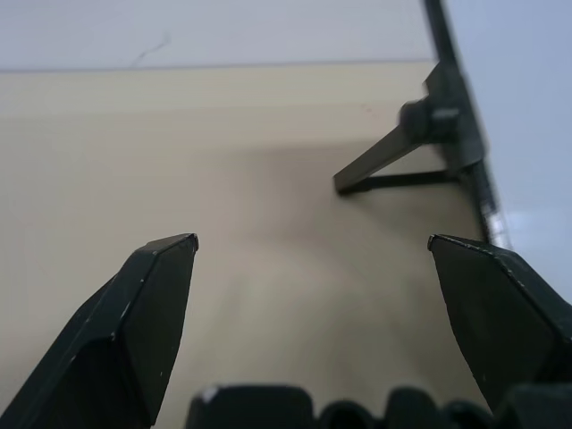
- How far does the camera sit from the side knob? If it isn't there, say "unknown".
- approx. 9.9 centimetres
